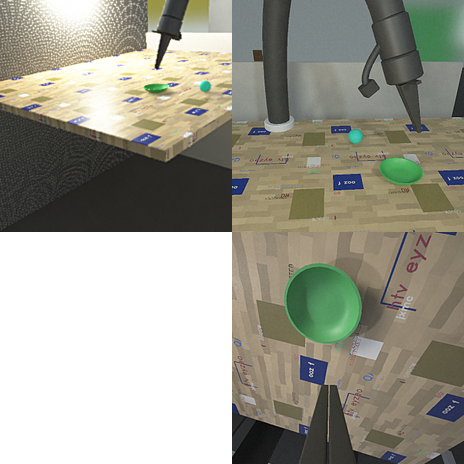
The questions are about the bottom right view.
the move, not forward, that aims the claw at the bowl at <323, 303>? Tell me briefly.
Go 0.3 inches to the left and 2.9 inches up.
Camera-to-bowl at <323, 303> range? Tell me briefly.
I'd estimate 7.0 inches.
